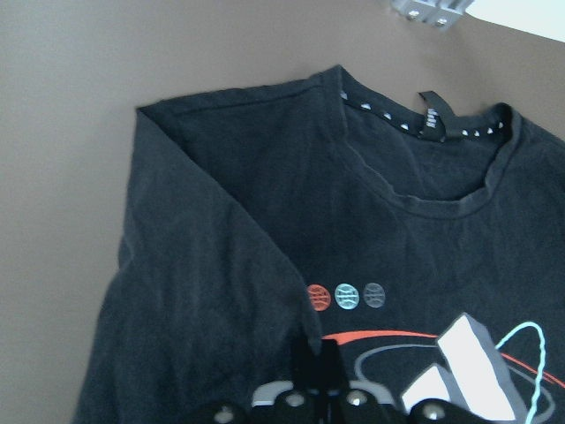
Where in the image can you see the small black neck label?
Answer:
(430, 115)
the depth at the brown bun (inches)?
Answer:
I can't tell, because I don't see any brown bun.
